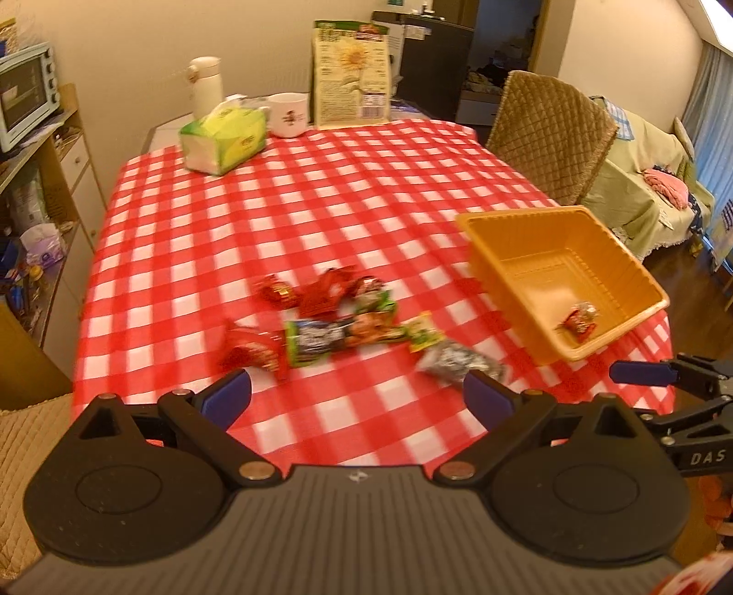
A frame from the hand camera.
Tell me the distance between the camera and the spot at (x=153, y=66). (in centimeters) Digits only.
91.6
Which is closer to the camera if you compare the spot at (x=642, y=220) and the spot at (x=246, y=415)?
spot at (x=246, y=415)
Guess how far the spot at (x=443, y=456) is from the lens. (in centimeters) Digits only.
25.5
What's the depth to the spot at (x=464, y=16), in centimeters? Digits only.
207.8
